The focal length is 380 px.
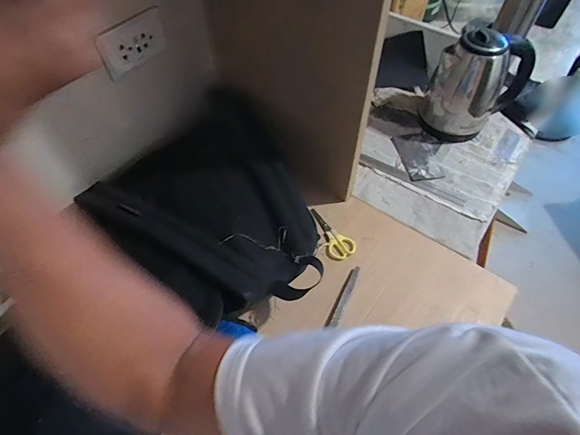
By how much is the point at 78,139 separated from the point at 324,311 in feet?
1.67

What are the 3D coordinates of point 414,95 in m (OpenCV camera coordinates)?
(0.313, -0.308, 0.950)

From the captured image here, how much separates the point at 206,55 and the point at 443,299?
2.070 ft

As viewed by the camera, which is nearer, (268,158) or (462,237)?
(268,158)

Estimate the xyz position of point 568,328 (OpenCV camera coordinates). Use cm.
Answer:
(121.2, 48.3, 163.8)

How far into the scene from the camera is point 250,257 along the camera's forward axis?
608 millimetres

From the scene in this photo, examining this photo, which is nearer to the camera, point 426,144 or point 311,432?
point 311,432

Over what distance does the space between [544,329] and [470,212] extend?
1.29 m

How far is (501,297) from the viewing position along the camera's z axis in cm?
63.6

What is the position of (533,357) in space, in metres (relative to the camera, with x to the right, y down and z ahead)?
(0.127, 0.073, 0.197)

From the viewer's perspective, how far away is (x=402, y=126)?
0.91 m

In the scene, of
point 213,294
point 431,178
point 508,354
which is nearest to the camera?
point 508,354

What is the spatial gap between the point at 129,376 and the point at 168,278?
31.0cm

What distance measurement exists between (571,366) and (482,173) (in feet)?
2.27

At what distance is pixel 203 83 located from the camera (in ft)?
2.46

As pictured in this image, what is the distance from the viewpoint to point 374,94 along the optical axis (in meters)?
0.95

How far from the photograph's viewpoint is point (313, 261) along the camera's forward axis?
0.61 m

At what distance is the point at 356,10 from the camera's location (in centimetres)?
50.2

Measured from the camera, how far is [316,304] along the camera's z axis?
0.67 meters

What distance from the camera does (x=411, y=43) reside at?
96.1 cm

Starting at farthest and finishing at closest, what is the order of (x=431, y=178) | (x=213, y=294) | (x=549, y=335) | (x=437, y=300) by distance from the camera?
(x=549, y=335) > (x=431, y=178) > (x=437, y=300) > (x=213, y=294)

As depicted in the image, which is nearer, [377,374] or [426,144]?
[377,374]

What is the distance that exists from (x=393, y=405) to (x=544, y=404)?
7.1 centimetres
